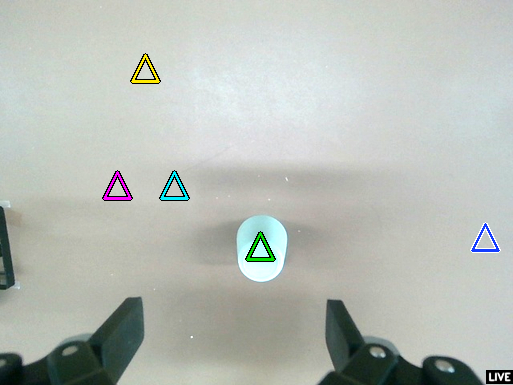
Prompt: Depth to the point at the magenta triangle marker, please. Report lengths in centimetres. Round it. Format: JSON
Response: {"result_cm": 45}

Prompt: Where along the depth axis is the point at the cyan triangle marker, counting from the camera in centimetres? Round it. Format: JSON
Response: {"result_cm": 45}

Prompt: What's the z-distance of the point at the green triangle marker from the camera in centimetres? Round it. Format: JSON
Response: {"result_cm": 38}

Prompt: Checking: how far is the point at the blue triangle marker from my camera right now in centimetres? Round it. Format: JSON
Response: {"result_cm": 46}

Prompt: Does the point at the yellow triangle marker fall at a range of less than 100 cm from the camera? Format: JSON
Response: {"result": true}

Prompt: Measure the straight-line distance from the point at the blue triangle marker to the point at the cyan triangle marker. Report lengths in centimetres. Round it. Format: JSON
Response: {"result_cm": 47}

